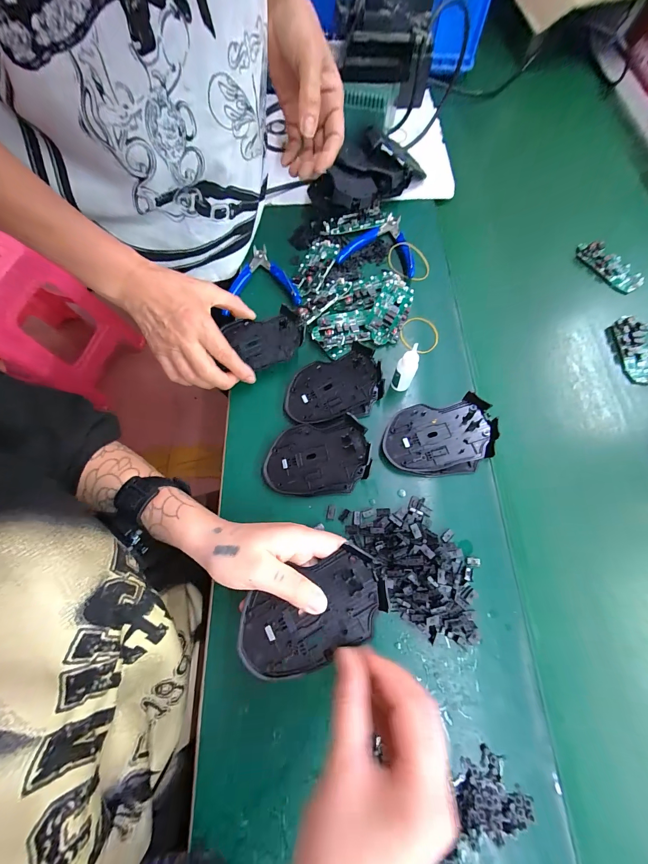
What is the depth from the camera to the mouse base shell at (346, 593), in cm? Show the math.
Opposite edges: (239, 657), (384, 581)
True span across the view ≈ 12.4 cm
Span in the image = √((384 − 239)² + (657 − 581)²) = 164 px
Focal length ≈ 310 px
Distance = focal length × true span ÷ span in the image = 310 × 12.4 ÷ 164 = 23.4 cm
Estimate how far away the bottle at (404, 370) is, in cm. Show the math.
Opposite edges: (416, 342), (397, 392)
True span across the view ≈ 5.9 cm
Span in the image = √((416 − 397)² + (392 − 342)²) = 53 px
Distance = focal length × true span ÷ span in the image = 310 × 5.9 ÷ 53 = 34.5 cm
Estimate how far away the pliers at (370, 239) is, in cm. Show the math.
Opposite edges: (335, 261), (414, 261)
True span across the view ≈ 11.2 cm
Span in the image = 414 − 335 = 79 px
Distance = focal length × true span ÷ span in the image = 310 × 11.2 ÷ 79 = 43.9 cm
